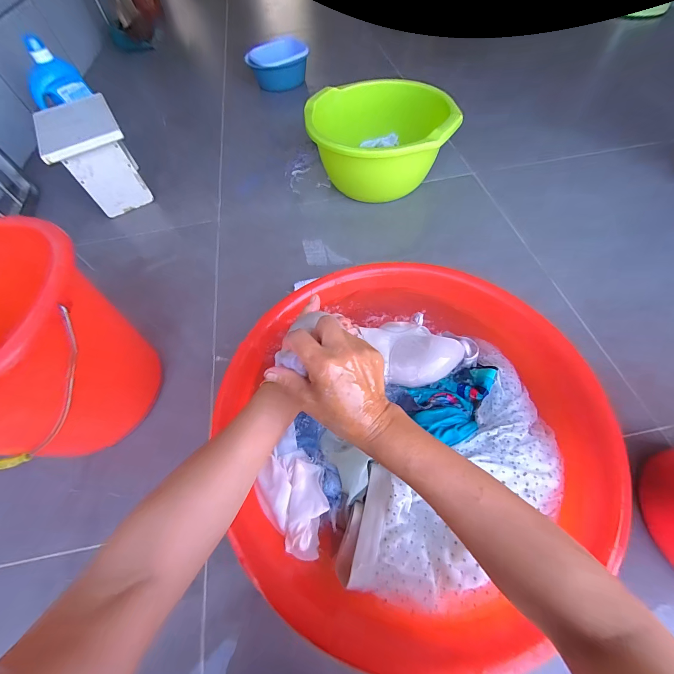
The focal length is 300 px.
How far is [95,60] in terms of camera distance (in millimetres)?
1871

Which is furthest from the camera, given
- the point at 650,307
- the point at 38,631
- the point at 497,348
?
the point at 650,307

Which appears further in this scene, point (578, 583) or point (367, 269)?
point (367, 269)

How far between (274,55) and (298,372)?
64.13 inches

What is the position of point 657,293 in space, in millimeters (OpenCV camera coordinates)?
(716, -98, 666)

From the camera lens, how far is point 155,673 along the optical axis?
385mm

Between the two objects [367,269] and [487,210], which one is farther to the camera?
[487,210]

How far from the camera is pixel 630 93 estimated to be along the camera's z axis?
3.595ft

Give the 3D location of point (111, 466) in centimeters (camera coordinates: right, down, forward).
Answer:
(-42.5, 24.4, 56.1)

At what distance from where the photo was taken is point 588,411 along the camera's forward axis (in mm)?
400

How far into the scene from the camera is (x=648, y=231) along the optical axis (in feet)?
2.45

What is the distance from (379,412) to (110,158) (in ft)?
3.46

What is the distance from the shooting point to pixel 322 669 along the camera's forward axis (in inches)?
16.25

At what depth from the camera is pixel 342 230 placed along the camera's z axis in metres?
0.86

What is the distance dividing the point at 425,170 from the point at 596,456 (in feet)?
2.59

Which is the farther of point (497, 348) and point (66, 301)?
point (497, 348)

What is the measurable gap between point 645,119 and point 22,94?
2.49 m

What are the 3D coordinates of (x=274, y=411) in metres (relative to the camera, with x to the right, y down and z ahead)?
(-0.069, 0.082, 0.330)

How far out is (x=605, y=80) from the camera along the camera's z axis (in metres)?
1.15

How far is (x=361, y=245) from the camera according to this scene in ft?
2.80

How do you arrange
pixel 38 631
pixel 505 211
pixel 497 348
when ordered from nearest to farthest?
pixel 38 631, pixel 497 348, pixel 505 211

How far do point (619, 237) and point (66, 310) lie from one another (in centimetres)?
112.1

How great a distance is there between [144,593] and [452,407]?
396mm
